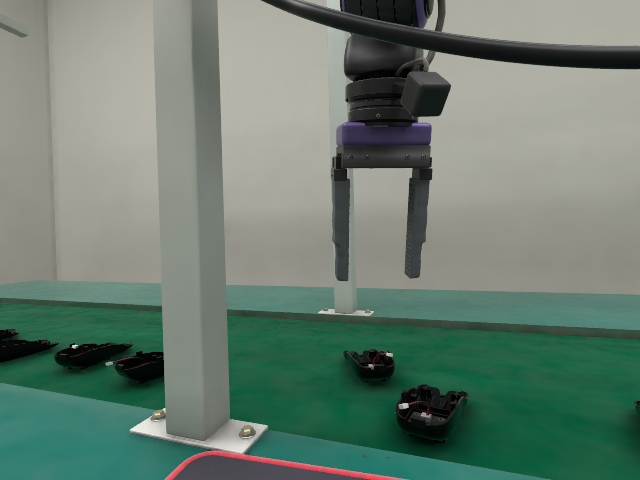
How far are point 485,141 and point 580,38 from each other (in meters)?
0.42

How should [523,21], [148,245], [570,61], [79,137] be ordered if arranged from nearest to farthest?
[570,61] → [523,21] → [148,245] → [79,137]

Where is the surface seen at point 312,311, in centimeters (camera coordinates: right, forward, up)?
(-1.5, 69.3, -13.9)

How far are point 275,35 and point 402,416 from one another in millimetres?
1648

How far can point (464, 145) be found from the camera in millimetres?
1296

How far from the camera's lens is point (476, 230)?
1.29 m

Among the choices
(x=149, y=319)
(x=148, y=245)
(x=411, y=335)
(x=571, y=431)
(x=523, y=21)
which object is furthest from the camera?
(x=148, y=245)

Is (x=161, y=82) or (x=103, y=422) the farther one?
(x=103, y=422)

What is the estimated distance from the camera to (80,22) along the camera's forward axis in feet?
6.32

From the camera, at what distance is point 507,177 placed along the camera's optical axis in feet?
4.11

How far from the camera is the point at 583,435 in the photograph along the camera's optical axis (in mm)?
274

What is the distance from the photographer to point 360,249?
4.703 ft

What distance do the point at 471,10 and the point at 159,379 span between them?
1502mm

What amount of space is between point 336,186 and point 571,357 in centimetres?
37.0

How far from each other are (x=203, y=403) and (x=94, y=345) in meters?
0.34

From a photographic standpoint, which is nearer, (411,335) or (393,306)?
(411,335)

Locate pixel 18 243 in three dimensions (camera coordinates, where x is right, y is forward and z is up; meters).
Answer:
(-1.564, 1.850, -0.018)

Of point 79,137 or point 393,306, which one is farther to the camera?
point 79,137

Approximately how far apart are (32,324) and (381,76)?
2.608ft

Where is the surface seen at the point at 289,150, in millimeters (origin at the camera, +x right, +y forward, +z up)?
(-131, 1529, 384)

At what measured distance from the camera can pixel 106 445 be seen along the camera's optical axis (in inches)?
10.10

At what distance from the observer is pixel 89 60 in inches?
75.19

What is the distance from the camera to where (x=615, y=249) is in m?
1.15
